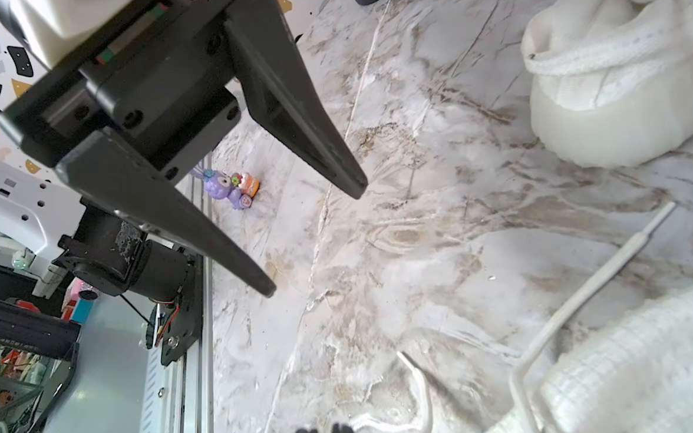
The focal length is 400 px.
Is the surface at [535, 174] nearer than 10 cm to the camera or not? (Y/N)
N

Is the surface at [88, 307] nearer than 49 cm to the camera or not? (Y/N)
N

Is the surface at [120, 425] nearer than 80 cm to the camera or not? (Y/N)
Y

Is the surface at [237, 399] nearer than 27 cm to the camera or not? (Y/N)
N

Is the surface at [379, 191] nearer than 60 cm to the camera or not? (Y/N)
Y

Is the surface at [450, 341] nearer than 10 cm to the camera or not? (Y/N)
N

